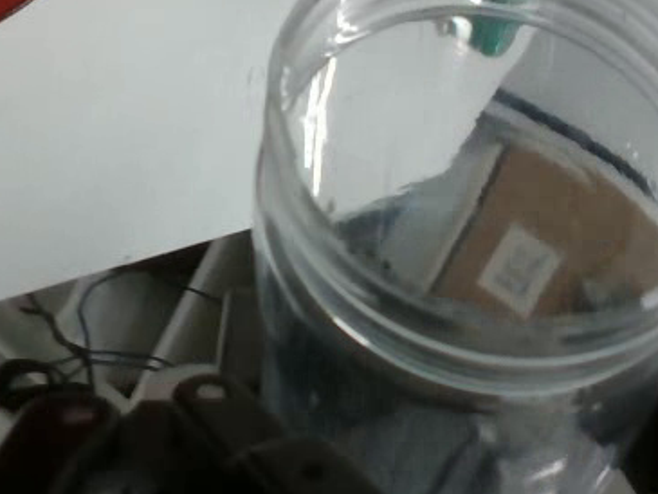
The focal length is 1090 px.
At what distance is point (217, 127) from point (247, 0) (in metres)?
0.070

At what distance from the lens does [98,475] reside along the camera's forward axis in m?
0.133

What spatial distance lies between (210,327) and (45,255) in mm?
1005

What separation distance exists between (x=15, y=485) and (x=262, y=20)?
39.9 cm

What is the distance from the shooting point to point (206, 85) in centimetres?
48.9

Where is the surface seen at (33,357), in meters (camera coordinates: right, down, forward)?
(-0.250, 0.094, 0.912)

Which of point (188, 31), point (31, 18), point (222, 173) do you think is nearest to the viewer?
point (31, 18)

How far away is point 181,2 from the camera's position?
1.420 feet

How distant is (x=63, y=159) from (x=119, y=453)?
306 mm

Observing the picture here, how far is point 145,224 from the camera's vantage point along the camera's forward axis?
1.694 feet

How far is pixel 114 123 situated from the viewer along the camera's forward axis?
0.442m

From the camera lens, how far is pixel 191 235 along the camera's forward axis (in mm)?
567

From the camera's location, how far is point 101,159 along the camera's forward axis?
1.479 feet

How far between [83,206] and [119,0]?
101 mm

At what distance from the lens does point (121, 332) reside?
5.169 feet

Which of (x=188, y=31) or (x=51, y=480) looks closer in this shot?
(x=51, y=480)

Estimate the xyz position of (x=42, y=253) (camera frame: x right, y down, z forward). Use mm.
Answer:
(-121, 3, 454)

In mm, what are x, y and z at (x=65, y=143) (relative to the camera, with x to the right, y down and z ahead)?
(-103, -41, 421)

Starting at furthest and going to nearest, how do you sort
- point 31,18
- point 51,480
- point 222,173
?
point 222,173 → point 31,18 → point 51,480

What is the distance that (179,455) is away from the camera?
140 millimetres

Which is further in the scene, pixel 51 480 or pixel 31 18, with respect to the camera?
pixel 31 18

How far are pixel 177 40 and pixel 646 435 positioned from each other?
328mm

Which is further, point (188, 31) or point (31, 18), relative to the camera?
point (188, 31)
